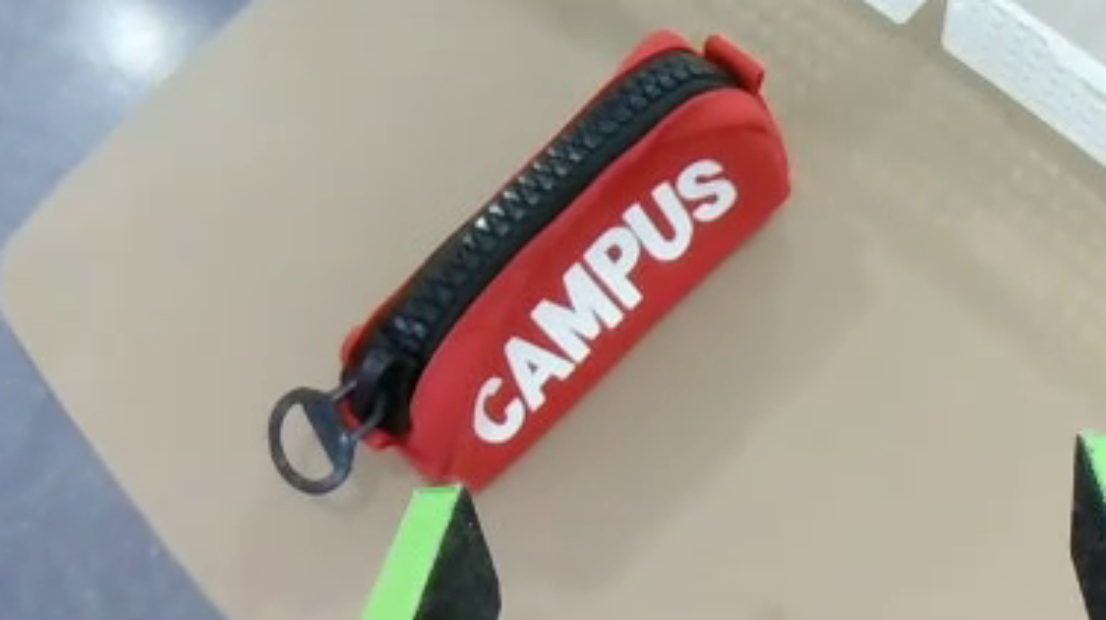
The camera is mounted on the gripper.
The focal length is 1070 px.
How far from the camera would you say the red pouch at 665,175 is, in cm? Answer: 42.7 cm
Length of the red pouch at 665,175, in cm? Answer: 21.5 cm
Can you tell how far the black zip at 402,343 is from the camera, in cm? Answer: 38.0 cm
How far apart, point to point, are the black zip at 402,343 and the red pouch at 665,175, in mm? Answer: 123 mm
